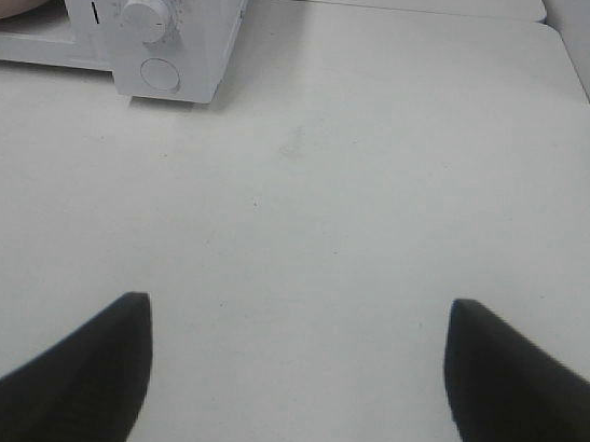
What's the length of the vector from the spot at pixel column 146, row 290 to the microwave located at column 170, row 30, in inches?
Approx. 8.8 in
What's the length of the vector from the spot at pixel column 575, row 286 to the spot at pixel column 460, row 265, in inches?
Approx. 3.4 in
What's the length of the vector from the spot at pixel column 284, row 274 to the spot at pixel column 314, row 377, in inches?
Approx. 3.3 in
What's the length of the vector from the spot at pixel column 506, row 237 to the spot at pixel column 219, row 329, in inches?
Approx. 9.5 in
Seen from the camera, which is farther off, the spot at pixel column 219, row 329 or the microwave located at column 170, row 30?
The microwave located at column 170, row 30
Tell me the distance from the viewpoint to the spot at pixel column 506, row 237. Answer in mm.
Approx. 443 mm
